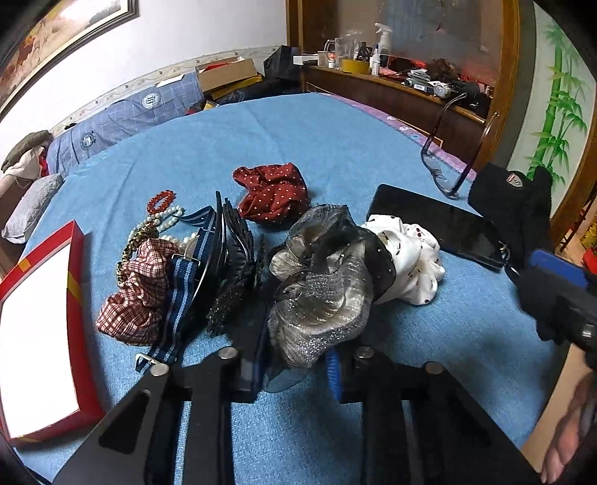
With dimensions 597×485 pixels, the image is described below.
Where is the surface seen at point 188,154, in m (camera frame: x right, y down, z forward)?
(-0.192, -0.171, 0.352)

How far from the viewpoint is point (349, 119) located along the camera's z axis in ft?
1.45

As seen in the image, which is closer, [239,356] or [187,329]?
[239,356]

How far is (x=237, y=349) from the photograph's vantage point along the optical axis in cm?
7.9

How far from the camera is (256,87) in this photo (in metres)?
1.06

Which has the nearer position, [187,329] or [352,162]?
[187,329]

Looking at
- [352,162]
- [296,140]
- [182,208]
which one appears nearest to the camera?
[182,208]

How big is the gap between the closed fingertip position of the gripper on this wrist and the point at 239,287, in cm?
4.1

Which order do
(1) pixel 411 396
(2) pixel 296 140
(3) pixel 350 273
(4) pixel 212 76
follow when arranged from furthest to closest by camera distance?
(4) pixel 212 76 > (2) pixel 296 140 > (3) pixel 350 273 > (1) pixel 411 396

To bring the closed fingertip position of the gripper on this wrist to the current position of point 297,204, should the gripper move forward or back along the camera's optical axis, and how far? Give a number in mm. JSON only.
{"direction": "forward", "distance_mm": 80}

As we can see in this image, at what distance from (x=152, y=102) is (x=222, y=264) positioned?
5.469 ft

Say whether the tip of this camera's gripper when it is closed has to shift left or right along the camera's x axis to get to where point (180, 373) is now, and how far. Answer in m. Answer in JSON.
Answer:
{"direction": "left", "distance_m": 0.042}

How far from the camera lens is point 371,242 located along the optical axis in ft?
0.34

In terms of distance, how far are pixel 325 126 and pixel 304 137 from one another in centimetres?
7.7

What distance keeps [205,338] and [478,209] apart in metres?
0.35

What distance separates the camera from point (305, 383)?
0.13m

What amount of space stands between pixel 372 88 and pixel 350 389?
830 millimetres

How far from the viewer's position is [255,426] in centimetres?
10.9

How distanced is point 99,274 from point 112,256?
2.7 centimetres

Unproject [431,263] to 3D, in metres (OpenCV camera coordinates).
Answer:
(0.104, 0.010, 0.155)

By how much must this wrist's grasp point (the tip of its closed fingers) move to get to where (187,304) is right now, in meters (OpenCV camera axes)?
(-0.075, 0.002, 0.012)

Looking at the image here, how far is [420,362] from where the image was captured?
0.13 meters

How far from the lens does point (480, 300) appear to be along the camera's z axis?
15.9 centimetres

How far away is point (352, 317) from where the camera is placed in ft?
0.26

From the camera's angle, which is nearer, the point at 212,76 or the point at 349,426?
the point at 349,426

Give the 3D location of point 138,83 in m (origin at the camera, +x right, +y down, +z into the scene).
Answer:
(-1.203, -1.270, 1.075)

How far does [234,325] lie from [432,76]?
74.8cm
